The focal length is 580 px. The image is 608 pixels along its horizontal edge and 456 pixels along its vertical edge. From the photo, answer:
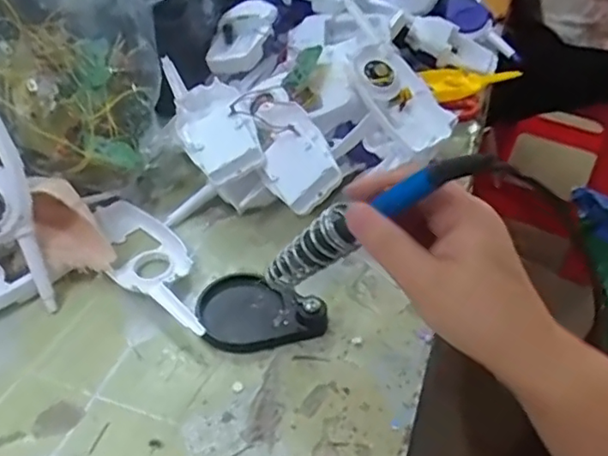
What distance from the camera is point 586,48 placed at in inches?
42.50

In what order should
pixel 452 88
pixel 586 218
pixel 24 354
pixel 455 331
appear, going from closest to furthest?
pixel 455 331
pixel 24 354
pixel 452 88
pixel 586 218

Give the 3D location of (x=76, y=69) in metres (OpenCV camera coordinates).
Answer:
(-0.201, -0.141, 0.513)

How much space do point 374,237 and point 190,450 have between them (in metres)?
0.177

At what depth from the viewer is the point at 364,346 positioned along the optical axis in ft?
1.344

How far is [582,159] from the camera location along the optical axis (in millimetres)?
1608

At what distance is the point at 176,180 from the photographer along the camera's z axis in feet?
1.783

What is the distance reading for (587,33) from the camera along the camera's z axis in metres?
1.050

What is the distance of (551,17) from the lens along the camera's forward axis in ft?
3.537

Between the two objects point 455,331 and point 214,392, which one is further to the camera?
point 214,392

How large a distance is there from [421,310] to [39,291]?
0.288 meters

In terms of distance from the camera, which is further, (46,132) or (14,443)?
(46,132)

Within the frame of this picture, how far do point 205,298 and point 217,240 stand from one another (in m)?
0.077

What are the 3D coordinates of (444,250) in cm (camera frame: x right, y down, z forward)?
(7.0, 1.1, 28.9)

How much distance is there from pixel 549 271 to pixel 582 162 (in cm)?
44.0

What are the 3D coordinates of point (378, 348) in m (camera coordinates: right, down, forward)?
(0.053, 0.085, 0.410)

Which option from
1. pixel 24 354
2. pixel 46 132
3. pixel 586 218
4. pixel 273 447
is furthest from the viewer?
pixel 586 218

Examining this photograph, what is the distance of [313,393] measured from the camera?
384 millimetres

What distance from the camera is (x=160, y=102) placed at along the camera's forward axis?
1.736 feet

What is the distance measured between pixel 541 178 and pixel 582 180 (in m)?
0.137

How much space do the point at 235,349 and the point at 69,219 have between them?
0.528ft

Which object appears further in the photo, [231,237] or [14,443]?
[231,237]

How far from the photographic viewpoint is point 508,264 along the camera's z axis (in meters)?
0.285
